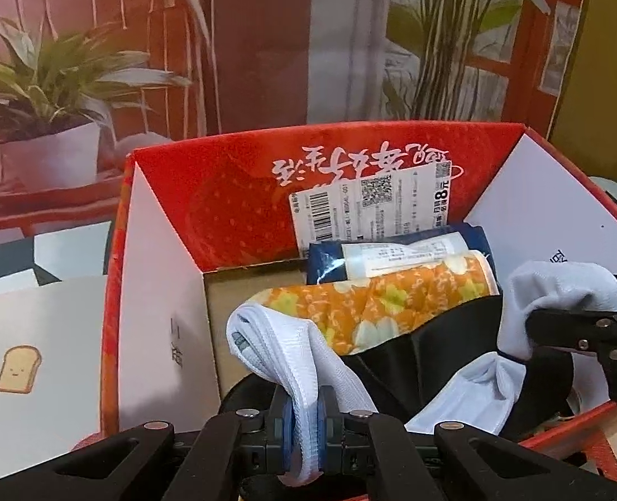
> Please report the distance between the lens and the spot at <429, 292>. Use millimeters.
about 249 millimeters
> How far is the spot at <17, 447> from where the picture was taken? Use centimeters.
about 20.6 centimeters
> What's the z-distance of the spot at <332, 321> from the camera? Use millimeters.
about 241 millimeters
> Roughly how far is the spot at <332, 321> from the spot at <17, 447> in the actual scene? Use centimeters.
about 23.2 centimeters
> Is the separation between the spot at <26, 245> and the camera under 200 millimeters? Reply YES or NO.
NO
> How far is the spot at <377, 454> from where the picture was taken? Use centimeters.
about 7.6 centimeters
